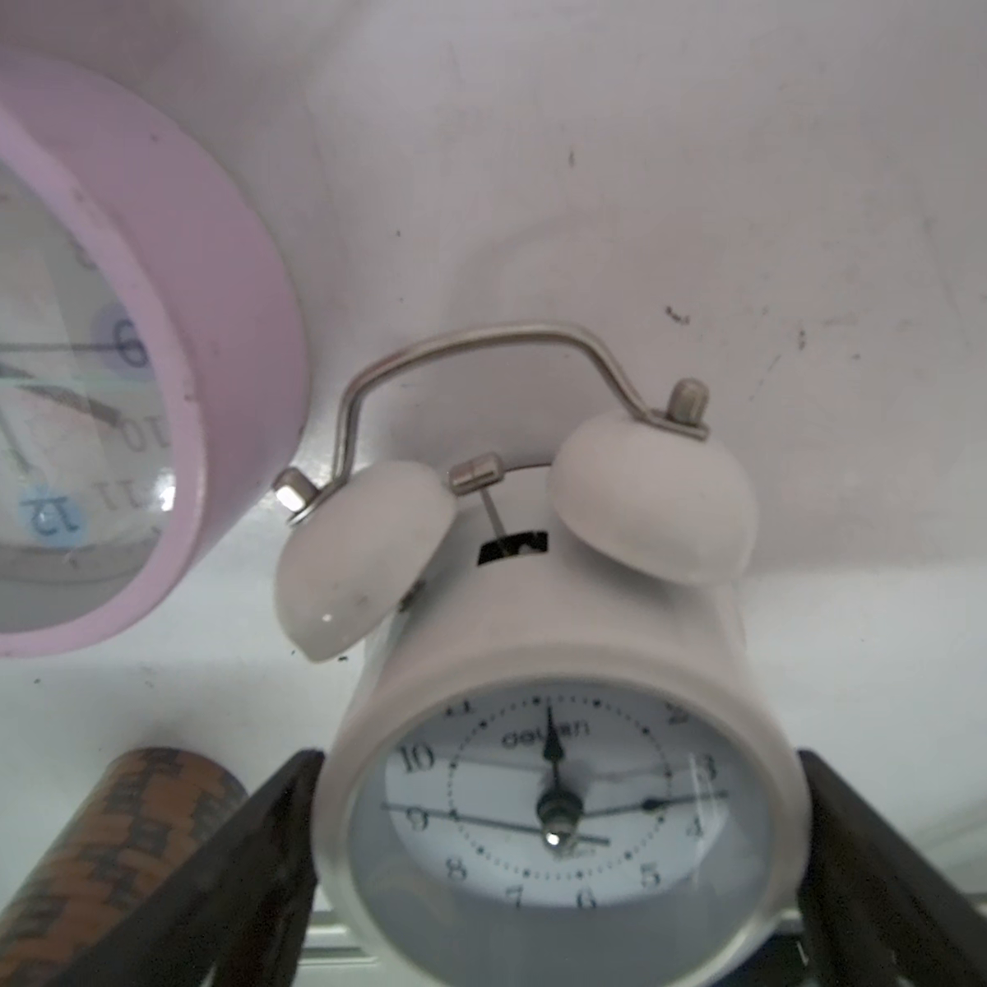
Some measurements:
gripper lateral delta to the pink clock: 3.0 inches left
the pink clock range from camera: 3.3 inches
in-hand camera vertical offset from the gripper's centerline to the pink clock: 2.6 inches up
